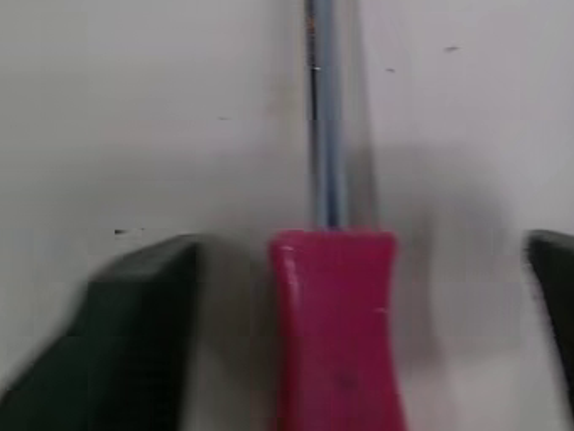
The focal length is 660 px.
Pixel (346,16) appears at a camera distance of 11.1 centimeters.
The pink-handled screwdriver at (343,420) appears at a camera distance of 9.0 centimeters.
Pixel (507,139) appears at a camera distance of 10.8 centimeters.
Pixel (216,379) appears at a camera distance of 10.2 centimeters.
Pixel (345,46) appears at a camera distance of 11.0 centimeters.
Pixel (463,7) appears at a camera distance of 11.2 centimeters.
